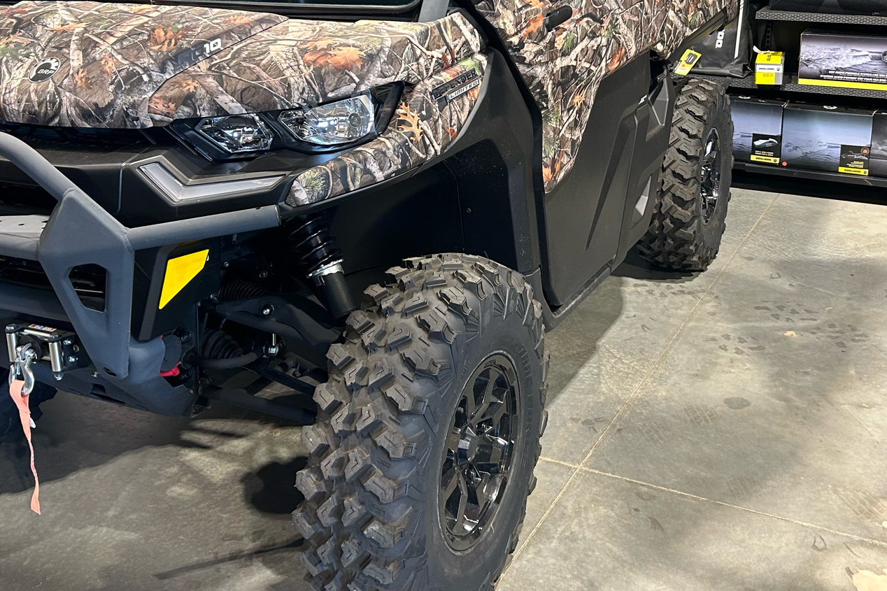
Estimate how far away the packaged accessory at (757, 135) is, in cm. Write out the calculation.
Edge pixels: (757, 101), (758, 162)
Real size: about 33.5 cm
Size in pixels = sqrt((758 - 757)^2 + (162 - 101)^2) = 61 px
Focal length: about 1020 px
Distance = focal length * real size / size in pixels = 1020 * 33.5 / 61 = 560.2 cm
